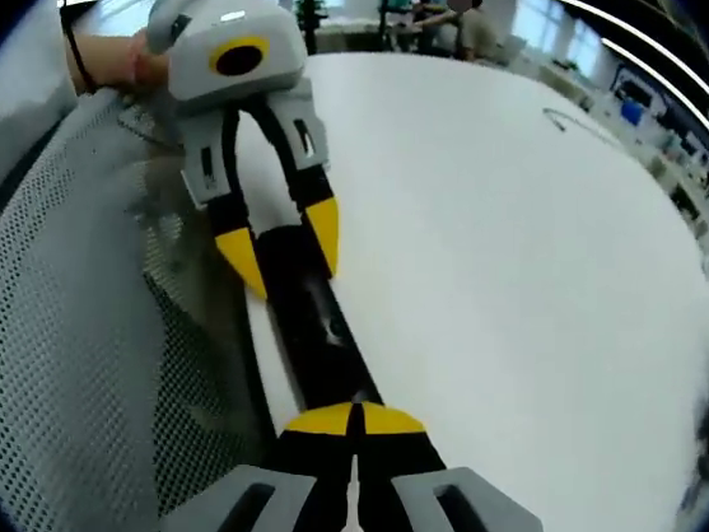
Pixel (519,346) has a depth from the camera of 15 centimetres.
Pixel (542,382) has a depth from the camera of 14 centimetres.
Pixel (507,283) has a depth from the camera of 18 centimetres.
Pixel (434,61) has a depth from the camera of 60 centimetres.
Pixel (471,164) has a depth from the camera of 27 centimetres.
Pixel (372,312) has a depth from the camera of 17 centimetres.
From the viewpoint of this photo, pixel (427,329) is 16 centimetres away.
